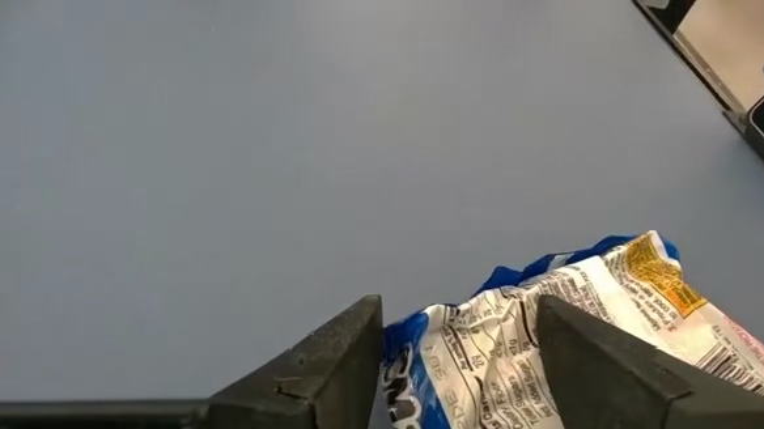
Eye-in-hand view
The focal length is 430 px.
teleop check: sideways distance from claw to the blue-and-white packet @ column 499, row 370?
Right by 0.7 centimeters.
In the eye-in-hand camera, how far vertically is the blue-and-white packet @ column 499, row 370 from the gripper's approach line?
Down by 0.5 centimeters.
